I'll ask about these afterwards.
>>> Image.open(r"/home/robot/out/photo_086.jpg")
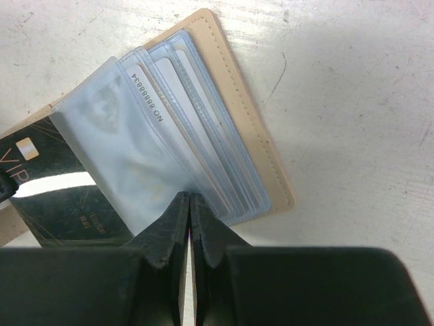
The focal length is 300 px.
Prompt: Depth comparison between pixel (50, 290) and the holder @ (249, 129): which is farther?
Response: the holder @ (249, 129)

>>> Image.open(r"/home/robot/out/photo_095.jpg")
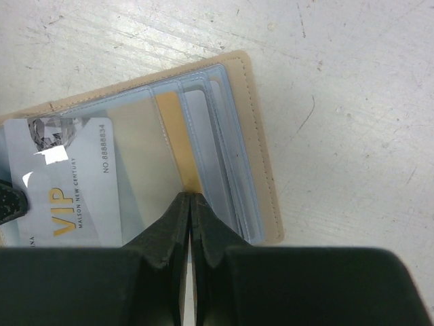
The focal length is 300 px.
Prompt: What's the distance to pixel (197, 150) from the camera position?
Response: approximately 15.4 centimeters

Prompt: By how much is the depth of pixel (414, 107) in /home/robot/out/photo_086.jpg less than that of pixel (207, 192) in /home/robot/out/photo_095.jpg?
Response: 2.8 centimeters

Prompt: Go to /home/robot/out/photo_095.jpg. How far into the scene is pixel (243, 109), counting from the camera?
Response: approximately 15.2 centimeters

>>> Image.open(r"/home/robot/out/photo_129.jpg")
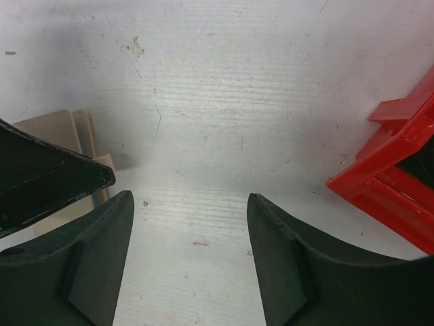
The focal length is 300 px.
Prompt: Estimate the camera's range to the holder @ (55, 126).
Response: approximately 23.4 centimeters

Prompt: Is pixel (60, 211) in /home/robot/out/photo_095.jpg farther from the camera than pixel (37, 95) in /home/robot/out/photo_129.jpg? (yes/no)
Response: no

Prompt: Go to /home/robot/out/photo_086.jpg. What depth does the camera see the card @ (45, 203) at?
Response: approximately 16.1 centimeters

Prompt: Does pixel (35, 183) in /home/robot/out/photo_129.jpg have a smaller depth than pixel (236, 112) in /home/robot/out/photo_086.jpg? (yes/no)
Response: no

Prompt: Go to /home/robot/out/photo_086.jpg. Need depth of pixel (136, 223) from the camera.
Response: approximately 16.2 centimeters

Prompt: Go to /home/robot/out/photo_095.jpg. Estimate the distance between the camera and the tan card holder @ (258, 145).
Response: approximately 15.7 centimeters

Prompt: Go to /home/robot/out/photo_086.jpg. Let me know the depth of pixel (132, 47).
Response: approximately 14.3 centimeters

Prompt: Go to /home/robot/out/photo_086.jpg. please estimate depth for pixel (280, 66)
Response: approximately 13.6 centimeters

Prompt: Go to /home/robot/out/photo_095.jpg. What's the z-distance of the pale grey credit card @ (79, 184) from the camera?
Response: approximately 15.3 centimeters

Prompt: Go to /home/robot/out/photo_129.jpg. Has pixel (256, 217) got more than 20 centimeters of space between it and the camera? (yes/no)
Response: no

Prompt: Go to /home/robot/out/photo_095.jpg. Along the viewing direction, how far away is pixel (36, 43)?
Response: approximately 13.7 centimeters

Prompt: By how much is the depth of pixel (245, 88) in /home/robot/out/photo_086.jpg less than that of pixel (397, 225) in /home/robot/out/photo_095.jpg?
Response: 3.6 centimeters

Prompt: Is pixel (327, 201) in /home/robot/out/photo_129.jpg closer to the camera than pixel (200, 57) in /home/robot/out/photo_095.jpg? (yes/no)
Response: no

